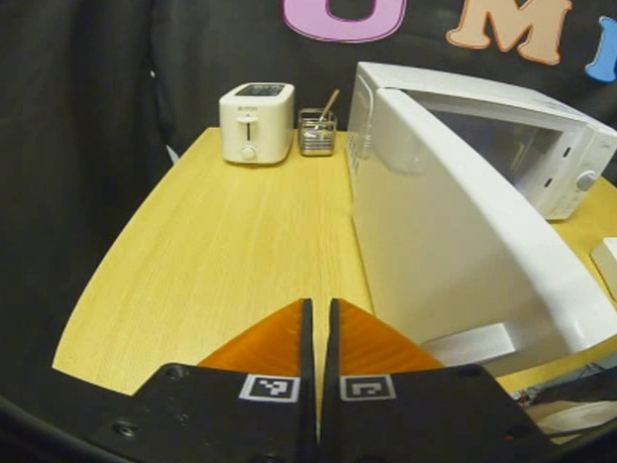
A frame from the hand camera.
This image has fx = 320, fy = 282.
Question: In this image, which is closer: the point at [412, 350] or the point at [209, 92]?
Answer: Of the point at [209, 92] and the point at [412, 350], the one nearer the lens is the point at [412, 350].

Question: how far away is the point at [57, 113] from the camera in this shot
(in centimetres) Round it.
Answer: The distance between the lens and the point at [57, 113] is 40 cm.

Question: Say the depth of the point at [318, 19]. (in centimetres) Round it.
Answer: The estimated depth of the point at [318, 19] from the camera is 57 cm.

Question: Compared with the point at [232, 8], is the point at [584, 181] farther from the camera?
Answer: No

Question: From this vantage point, how far off is the point at [146, 207]? (in centimetres) Round it.
Answer: From the lens, the point at [146, 207] is about 49 cm away.

